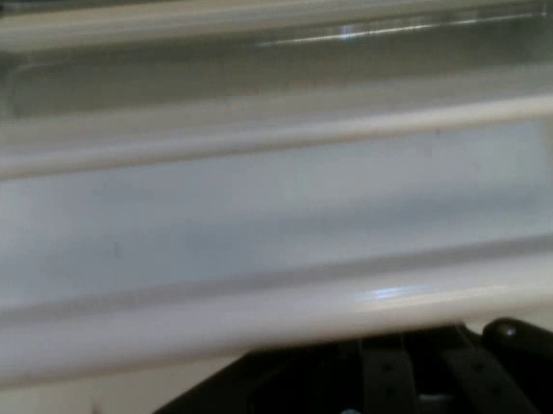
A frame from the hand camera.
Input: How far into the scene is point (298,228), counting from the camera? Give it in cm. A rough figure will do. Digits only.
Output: 33
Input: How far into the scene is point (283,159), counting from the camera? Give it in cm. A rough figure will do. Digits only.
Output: 36
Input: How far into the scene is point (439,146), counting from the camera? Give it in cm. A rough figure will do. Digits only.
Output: 37
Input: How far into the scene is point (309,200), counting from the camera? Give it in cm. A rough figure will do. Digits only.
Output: 34
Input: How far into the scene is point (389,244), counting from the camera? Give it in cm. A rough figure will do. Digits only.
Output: 33
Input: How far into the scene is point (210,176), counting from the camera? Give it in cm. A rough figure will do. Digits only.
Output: 35
